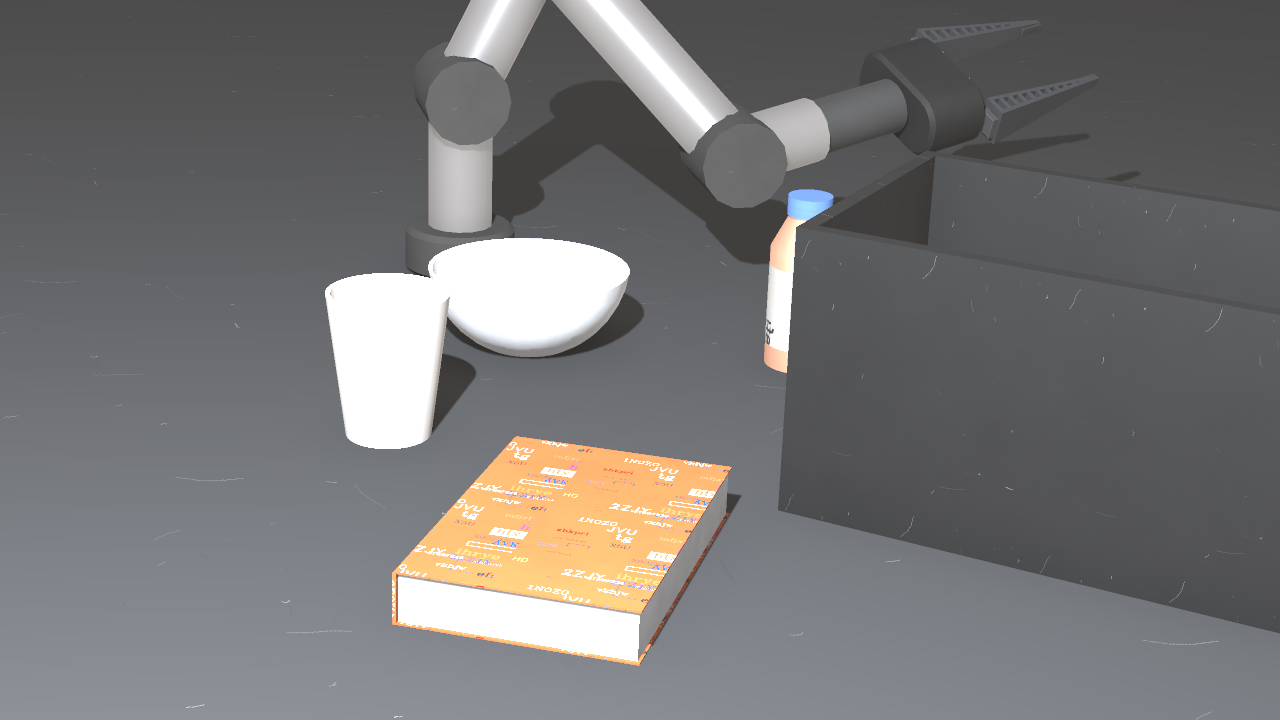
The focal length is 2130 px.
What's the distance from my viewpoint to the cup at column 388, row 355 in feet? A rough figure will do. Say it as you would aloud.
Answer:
four feet
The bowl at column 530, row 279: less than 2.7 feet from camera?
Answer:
no
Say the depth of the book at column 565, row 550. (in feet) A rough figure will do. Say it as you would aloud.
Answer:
four feet
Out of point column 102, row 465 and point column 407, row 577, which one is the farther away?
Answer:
point column 102, row 465
